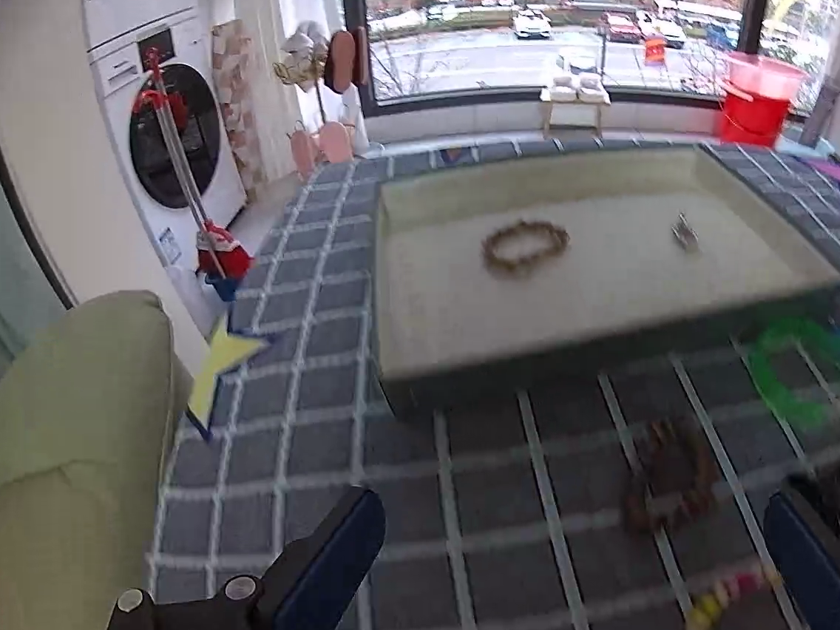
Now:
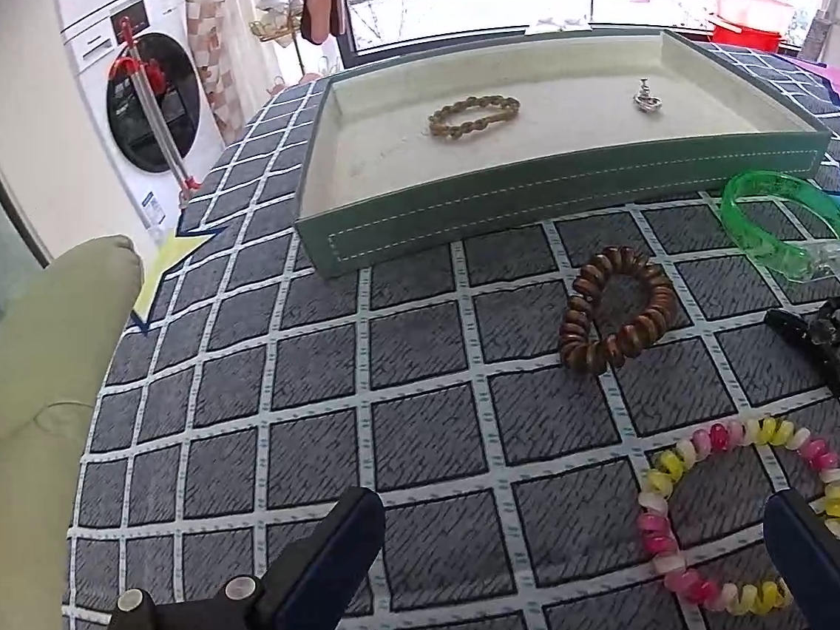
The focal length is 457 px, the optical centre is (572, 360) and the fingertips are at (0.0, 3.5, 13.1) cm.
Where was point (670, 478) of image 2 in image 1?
[709, 617]
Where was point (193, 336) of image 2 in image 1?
[266, 458]
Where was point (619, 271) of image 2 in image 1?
[670, 442]
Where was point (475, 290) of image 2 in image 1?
[545, 448]
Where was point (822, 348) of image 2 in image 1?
[830, 507]
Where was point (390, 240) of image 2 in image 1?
[465, 392]
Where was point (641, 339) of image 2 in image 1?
[690, 511]
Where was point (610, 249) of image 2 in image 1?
[663, 421]
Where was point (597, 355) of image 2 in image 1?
[655, 520]
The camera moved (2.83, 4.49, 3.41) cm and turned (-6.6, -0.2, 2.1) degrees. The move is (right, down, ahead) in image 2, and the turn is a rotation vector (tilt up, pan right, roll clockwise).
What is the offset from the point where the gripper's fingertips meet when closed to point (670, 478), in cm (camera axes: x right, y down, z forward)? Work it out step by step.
Same point in image 1: (709, 617)
Lens distortion: too large to triangulate
Estimated depth ≈ 13.4 cm
Right of the camera ≈ 3.0 cm
Down from the camera ≈ 3.6 cm
From the fingertips = (right, down, depth) - fingertips = (3.0, 3.6, 13.4) - (0.0, 3.5, 13.1) = (3.0, 0.1, 0.3) cm
Would the fingertips close on that exact spot? maybe
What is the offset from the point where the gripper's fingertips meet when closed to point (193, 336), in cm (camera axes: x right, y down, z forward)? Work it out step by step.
Same point in image 1: (266, 458)
Lens distortion: too large to triangulate
Estimated depth ≈ 16.6 cm
Right of the camera ≈ -18.6 cm
Down from the camera ≈ -1.2 cm
From the fingertips = (right, down, depth) - fingertips = (-18.6, -1.2, 16.6) - (0.0, 3.5, 13.1) = (-18.6, -4.7, 3.5) cm
Would the fingertips close on that exact spot? no
